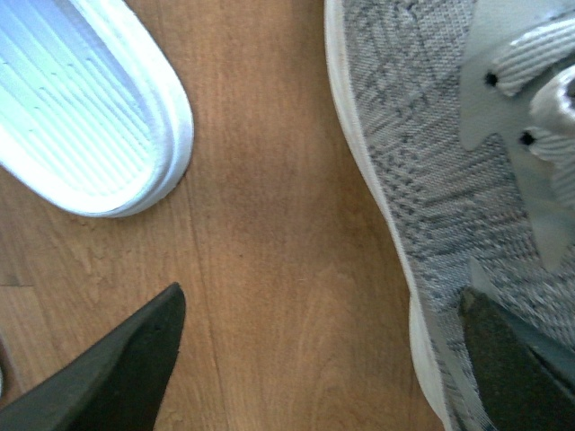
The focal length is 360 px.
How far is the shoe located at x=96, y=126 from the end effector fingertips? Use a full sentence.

From the fingertips, the distance to the shoe located at x=96, y=126 comes to 11.4 cm.

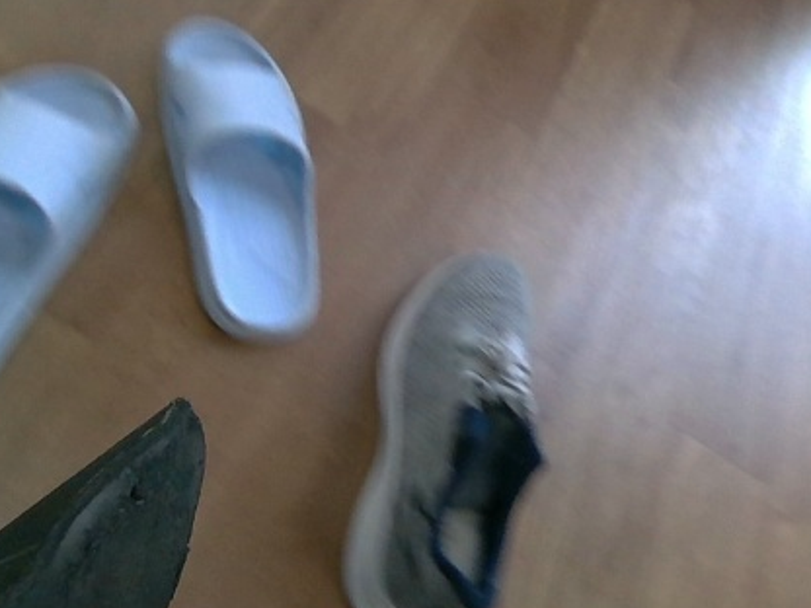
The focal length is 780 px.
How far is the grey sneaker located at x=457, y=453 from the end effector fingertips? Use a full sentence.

From the fingertips, the distance to the grey sneaker located at x=457, y=453 comes to 37.0 cm.

